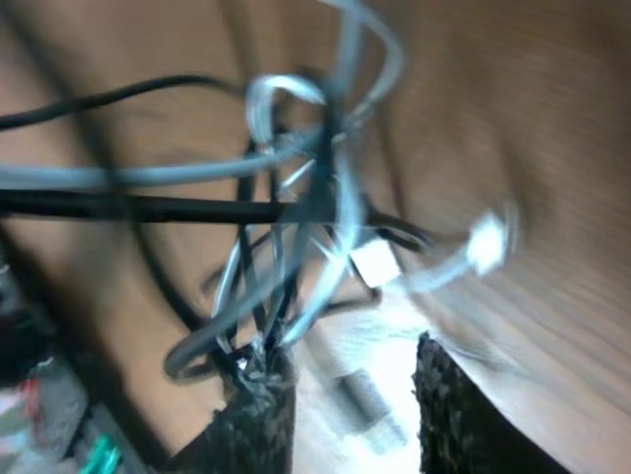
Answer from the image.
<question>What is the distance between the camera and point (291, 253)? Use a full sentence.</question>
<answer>The z-distance from the camera to point (291, 253) is 0.261 meters.</answer>
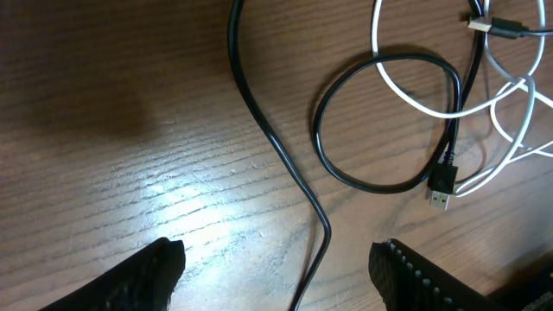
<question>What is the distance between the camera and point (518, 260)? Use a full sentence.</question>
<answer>The z-distance from the camera to point (518, 260) is 0.302 meters.</answer>
